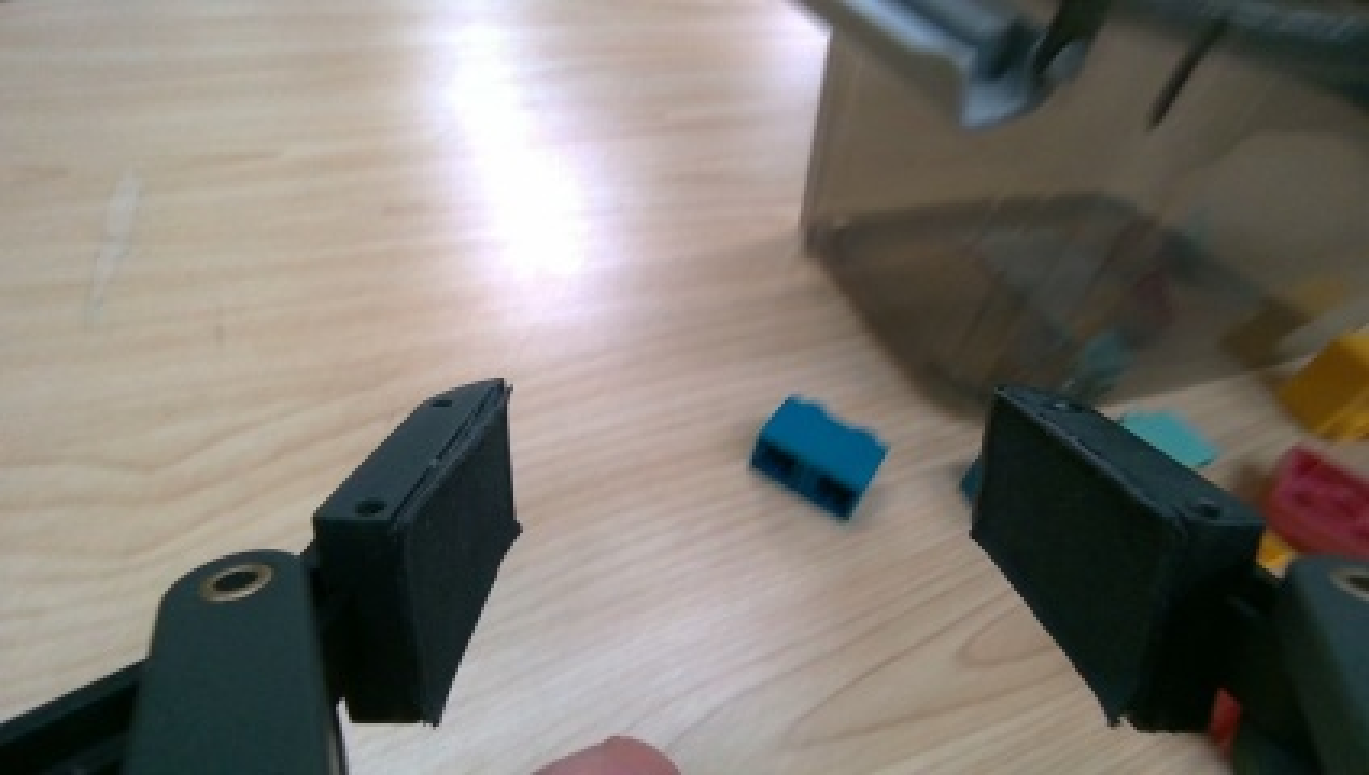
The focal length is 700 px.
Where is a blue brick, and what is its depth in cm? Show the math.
Position in the image: (818, 453)
Edges: (765, 422), (867, 484)
Span in the image = √((867 - 765)² + (484 - 422)²) = 119 px
Real span ≈ 3.1 cm
Depth = focal length × real span / span in the image = 700 × 3.1 / 119 = 18.2 cm
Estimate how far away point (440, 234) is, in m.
0.26
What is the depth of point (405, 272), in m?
0.24
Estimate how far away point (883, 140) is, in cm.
21.0
